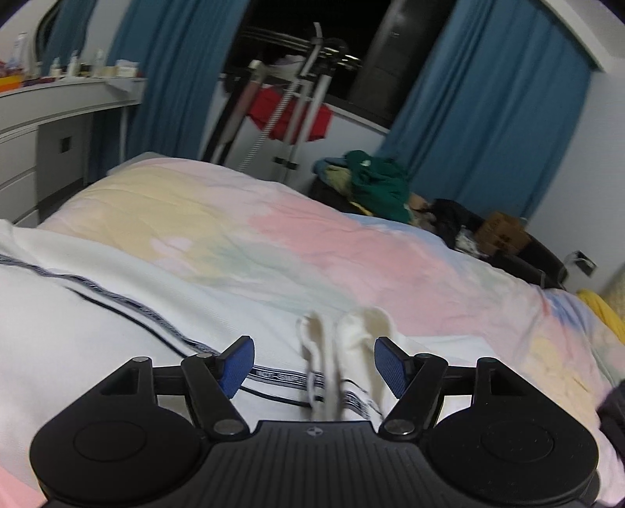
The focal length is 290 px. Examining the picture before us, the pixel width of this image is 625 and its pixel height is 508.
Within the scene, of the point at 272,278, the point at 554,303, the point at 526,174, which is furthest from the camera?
the point at 526,174

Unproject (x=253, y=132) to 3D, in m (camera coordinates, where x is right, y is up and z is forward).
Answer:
(-0.354, 0.781, 1.471)

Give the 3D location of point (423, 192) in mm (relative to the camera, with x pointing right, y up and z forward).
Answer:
(700, 525, 1773)

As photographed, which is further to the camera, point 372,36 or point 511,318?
point 372,36

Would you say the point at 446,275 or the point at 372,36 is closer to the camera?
the point at 446,275

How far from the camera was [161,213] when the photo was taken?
394mm

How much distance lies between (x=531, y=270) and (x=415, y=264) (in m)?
1.064

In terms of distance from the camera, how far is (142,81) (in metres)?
1.194

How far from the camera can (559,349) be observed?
0.591 m

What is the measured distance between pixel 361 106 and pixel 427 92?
0.448 meters

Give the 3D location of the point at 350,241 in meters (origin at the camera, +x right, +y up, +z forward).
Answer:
(0.070, 0.064, 0.592)

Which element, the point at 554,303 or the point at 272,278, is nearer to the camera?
the point at 272,278

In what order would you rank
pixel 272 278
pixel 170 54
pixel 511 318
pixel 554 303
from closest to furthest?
pixel 272 278 → pixel 511 318 → pixel 554 303 → pixel 170 54

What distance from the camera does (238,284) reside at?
0.368 meters

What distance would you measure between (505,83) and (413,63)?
64.7 cm

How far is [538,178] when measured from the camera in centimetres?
163.1

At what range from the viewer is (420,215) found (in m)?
1.560

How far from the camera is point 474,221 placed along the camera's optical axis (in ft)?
5.810

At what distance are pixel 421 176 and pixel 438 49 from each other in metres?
0.852

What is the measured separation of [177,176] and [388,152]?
1.456 meters

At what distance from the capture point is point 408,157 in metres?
1.657

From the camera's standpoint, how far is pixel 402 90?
5.176 feet

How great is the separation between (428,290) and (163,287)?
0.482 meters
